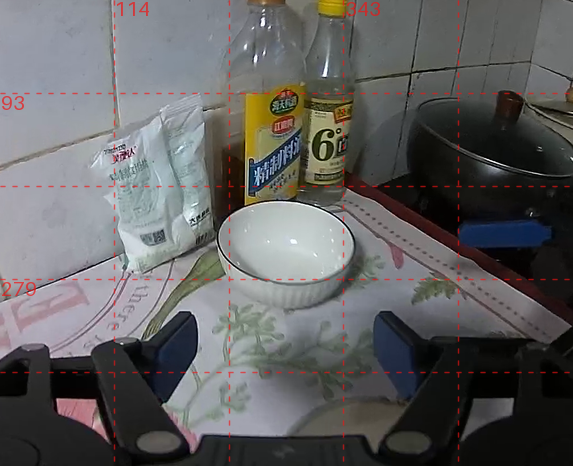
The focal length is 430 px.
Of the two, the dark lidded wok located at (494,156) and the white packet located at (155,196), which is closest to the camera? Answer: white packet
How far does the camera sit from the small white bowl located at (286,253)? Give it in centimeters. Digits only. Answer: 41.0
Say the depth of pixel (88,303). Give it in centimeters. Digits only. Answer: 35.9
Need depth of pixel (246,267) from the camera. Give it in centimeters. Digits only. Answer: 38.9
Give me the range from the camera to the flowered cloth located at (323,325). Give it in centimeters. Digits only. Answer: 36.3
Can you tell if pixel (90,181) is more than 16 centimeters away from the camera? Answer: yes
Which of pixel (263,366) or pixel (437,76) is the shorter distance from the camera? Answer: pixel (263,366)
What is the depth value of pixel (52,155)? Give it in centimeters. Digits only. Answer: 32.6
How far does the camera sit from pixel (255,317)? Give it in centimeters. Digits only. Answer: 36.6
